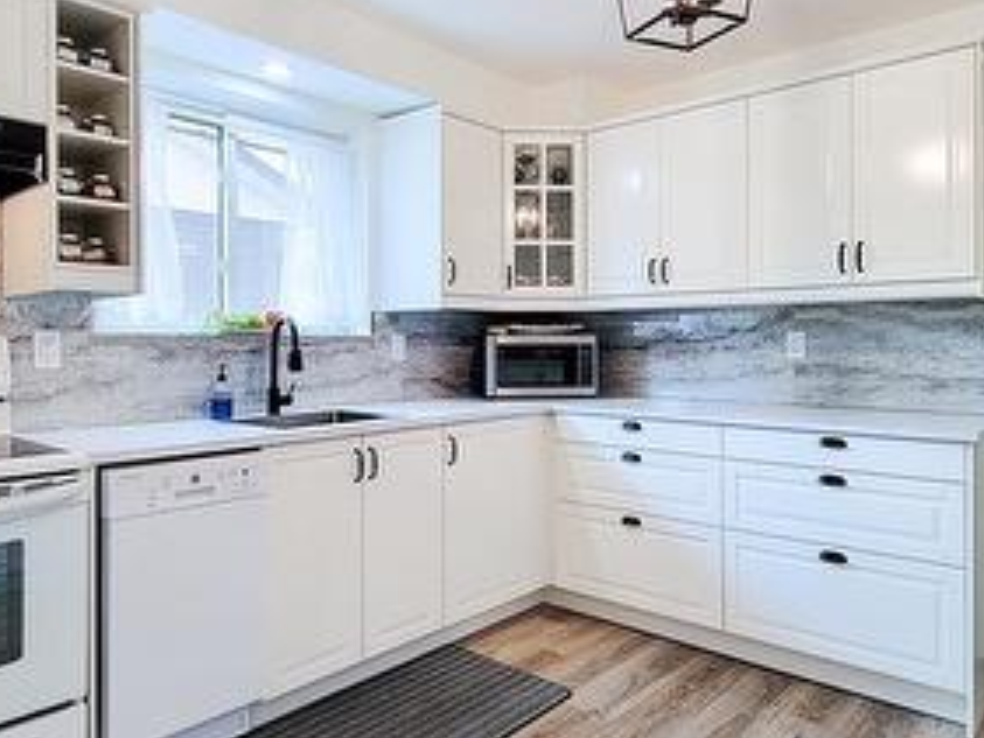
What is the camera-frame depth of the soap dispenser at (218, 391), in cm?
290.1
